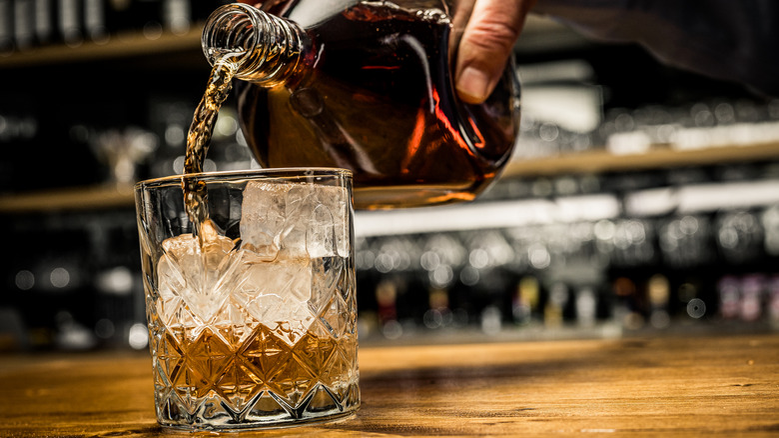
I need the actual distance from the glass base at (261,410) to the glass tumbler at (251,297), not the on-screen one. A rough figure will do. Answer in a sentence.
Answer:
It comes to 43 mm.
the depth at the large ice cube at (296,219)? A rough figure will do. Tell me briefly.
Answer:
Maybe 486 mm.
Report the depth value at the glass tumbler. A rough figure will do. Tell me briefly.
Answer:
Roughly 480 mm.
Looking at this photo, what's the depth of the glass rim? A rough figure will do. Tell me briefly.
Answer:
480 mm from the camera.
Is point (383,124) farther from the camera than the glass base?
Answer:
yes
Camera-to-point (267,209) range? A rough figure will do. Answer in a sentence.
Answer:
Point (267,209) sits about 481 mm away.
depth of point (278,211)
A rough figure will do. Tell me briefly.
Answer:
483 mm from the camera.
